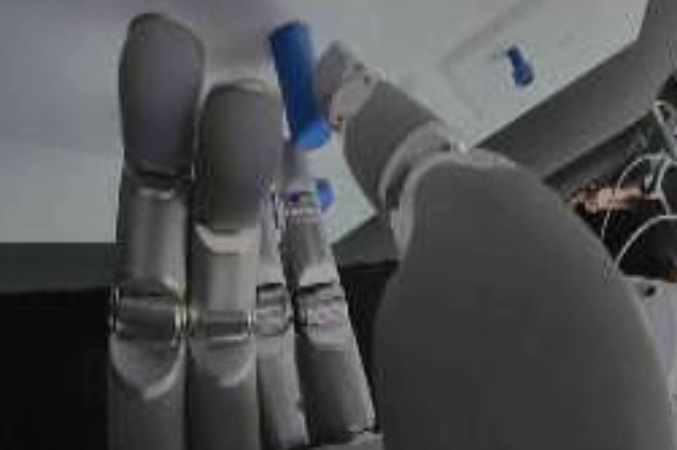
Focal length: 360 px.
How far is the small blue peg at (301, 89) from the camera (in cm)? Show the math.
Actual span ≈ 4.2 cm
Endpoints: (287, 26), (314, 147)
Span in pixels = sqrt((314 - 287)^2 + (147 - 26)^2) = 124 px
Distance from the camera = focal length * actual span / span in pixels = 360 * 4.2 / 124 = 12.2 cm
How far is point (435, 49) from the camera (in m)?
0.196
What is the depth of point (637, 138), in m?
1.194
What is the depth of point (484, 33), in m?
0.197
